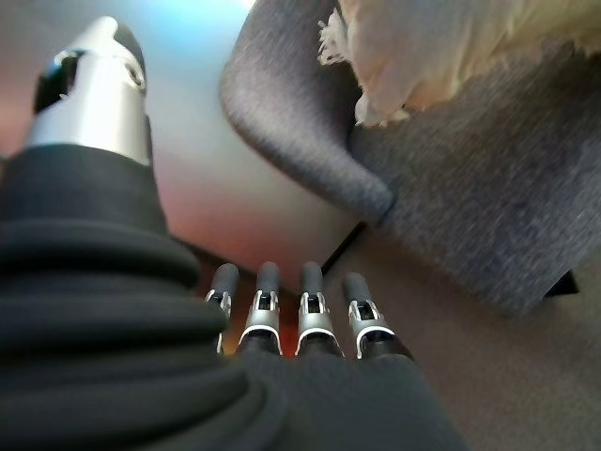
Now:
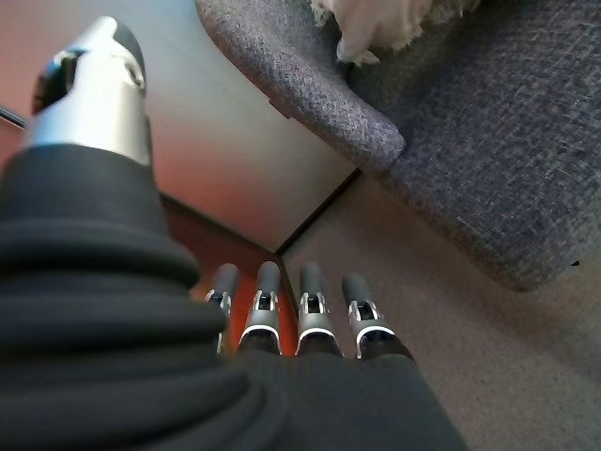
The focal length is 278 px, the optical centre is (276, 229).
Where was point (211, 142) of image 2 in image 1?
[238, 195]
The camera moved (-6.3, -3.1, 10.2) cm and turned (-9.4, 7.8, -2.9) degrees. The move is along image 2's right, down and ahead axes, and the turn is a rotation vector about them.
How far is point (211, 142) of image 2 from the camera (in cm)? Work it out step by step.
In image 1: (238, 195)
Lens distortion: small
Without the rotation = (238, 195) rotated by (9.4, -7.8, 2.9) degrees = (199, 143)
Shift in x = 199 - 211 = -12 px
Pixels from centre = 199 - 276 = -77 px
Depth = (focal length * move right - pixels from centre * move ahead) / shift = (278 * (-6.3) - (-77) * 10.2) / (-12) = (-1751.4 - (-785.4)) / (-12) = -966 / (-12) = 80.5 cm
